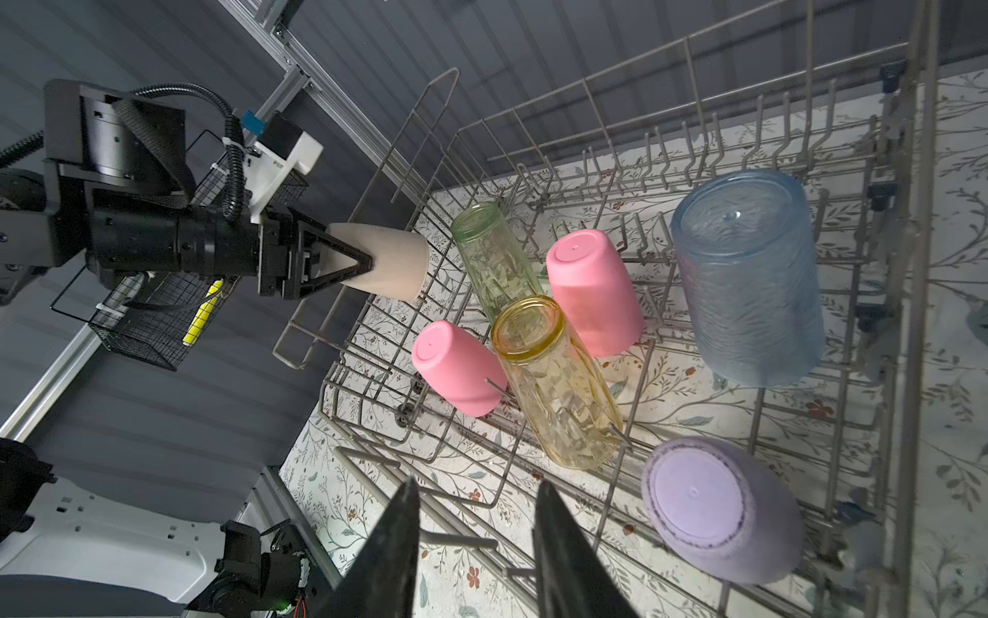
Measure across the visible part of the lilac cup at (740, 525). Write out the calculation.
Physical size: about 10.5 cm
Edges: (652, 453), (793, 568)
Size in pixels = sqrt((793 - 652)^2 + (568 - 453)^2) = 182 px
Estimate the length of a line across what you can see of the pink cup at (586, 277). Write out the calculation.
Physical size: about 12.0 cm
Edges: (566, 236), (623, 350)
Size in pixels = sqrt((623 - 566)^2 + (350 - 236)^2) = 127 px
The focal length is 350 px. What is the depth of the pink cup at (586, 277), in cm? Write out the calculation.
Depth = focal length * physical size / size in pixels = 350 * 12.0 / 127 = 33.1 cm
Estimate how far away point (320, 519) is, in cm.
57.0
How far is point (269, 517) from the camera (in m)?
0.660
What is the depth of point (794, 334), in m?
0.224
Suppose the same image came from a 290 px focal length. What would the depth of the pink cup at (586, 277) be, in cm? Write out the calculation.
Depth = focal length * physical size / size in pixels = 290 * 12.0 / 127 = 27.4 cm
